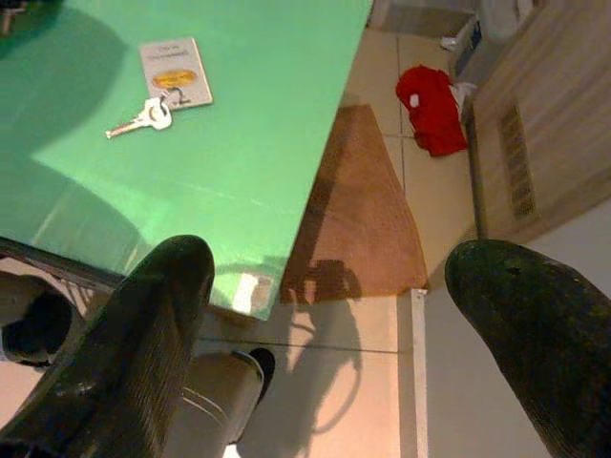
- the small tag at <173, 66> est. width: 0.048 m
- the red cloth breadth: 0.109 m
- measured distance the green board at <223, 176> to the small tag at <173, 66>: 0.119 m
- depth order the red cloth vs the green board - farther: the red cloth
